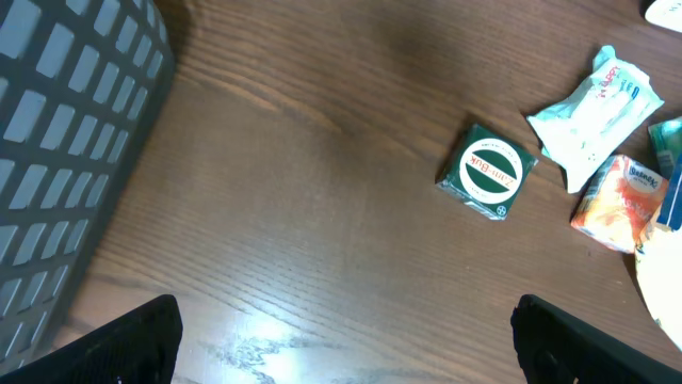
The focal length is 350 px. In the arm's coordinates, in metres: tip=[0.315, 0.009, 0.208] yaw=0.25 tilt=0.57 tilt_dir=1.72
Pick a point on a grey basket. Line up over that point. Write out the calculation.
Grey basket: pixel (86, 57)
Going straight down, the gripper lands at: (327, 256)
Gap right in the picture ≈ -0.138 m
Gap up in the picture ≈ 0.119 m
Picture right, in the arm's axes = (cos(yaw), sin(yaw)) = (cos(0.25), sin(0.25)) = (0.969, 0.247)
Picture up, in the arm's axes = (-sin(yaw), cos(yaw)) = (-0.247, 0.969)
Move = gap right × picture right + gap up × picture up = -0.138 × (0.969, 0.247) + 0.119 × (-0.247, 0.969) = (-0.163, 0.081) m
Goal = tip + move = (0.315, 0.009) + (-0.163, 0.081) = (0.152, 0.090) m
Distance to move = √((-0.163)² + 0.081²) = 0.182 m
Lined up to begin with (within 0.02 m)? 0.182 ≥ 0.02, so no
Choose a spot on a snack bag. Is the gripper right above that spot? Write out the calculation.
Snack bag: pixel (626, 192)
Going straight down, the gripper lands at: (327, 256)
Gap right in the picture ≈ 0.258 m
Gap up in the picture ≈ 0.058 m
Picture right, in the arm's axes = (cos(yaw), sin(yaw)) = (cos(0.25), sin(0.25)) = (0.969, 0.247)
Picture up, in the arm's axes = (-sin(yaw), cos(yaw)) = (-0.247, 0.969)
Move = gap right × picture right + gap up × picture up = 0.258 × (0.969, 0.247) + 0.058 × (-0.247, 0.969) = (0.236, 0.120) m
Goal = tip + move = (0.315, 0.009) + (0.236, 0.120) = (0.551, 0.129) m
Distance to move = √(0.236² + 0.120²) = 0.265 m
Lined up (within 0.02 m)? 0.265 ≥ 0.02, so no
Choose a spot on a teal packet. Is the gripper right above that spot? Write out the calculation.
Teal packet: pixel (664, 131)
Going straight down, the gripper lands at: (327, 256)
Gap right in the picture ≈ 0.309 m
Gap up in the picture ≈ 0.116 m
Picture right, in the arm's axes = (cos(yaw), sin(yaw)) = (cos(0.25), sin(0.25)) = (0.969, 0.247)
Picture up, in the arm's axes = (-sin(yaw), cos(yaw)) = (-0.247, 0.969)
Move = gap right × picture right + gap up × picture up = 0.309 × (0.969, 0.247) + 0.116 × (-0.247, 0.969) = (0.271, 0.189) m
Goal = tip + move = (0.315, 0.009) + (0.271, 0.189) = (0.586, 0.198) m
Distance to move = √(0.271² + 0.189²) = 0.330 m
Lined up (within 0.02 m)? 0.330 ≥ 0.02, so no
